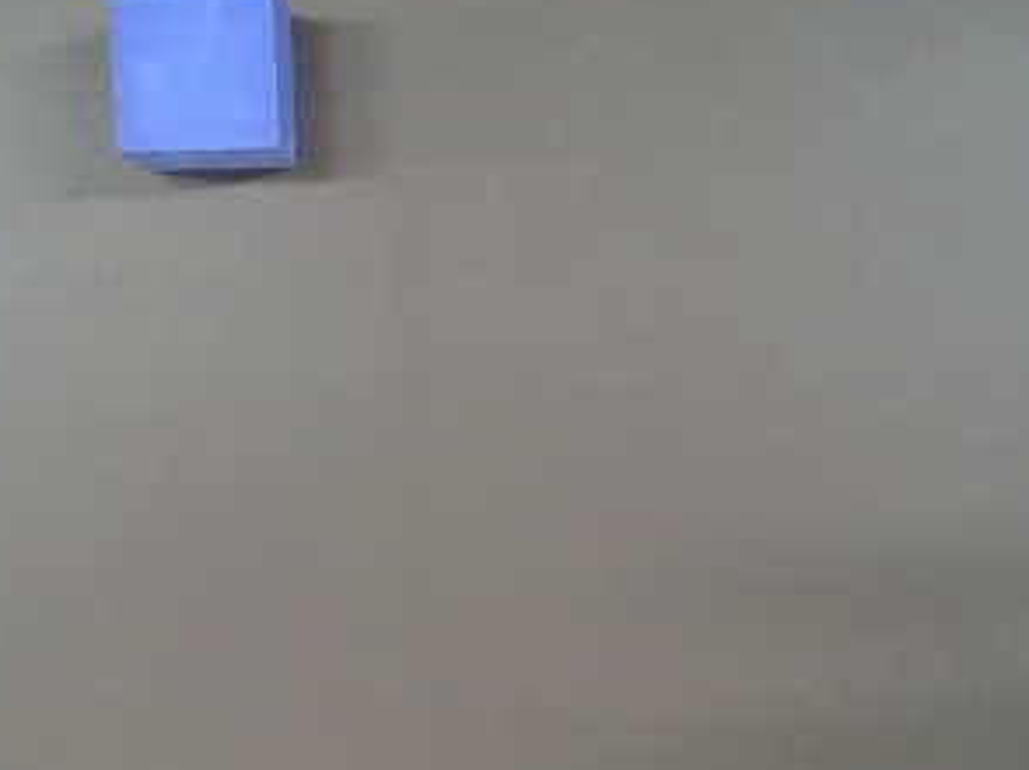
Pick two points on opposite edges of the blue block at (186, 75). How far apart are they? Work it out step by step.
Physical size ≈ 6.4 cm
Endpoints: (114, 79), (293, 70)
Size in the image = √((293 - 114)² + (79 - 70)²) = 179 px
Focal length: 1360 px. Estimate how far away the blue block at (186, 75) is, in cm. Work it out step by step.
Depth = focal length · physical size / size in the image = 1360 · 6.4 / 179 = 48.6 cm
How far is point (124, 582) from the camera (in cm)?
57.5
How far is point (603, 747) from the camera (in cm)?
58.3
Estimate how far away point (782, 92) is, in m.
0.543
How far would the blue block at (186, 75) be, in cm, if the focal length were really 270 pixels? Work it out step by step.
Depth = focal length · physical size / size in the image = 270 · 6.4 / 179 = 9.7 cm
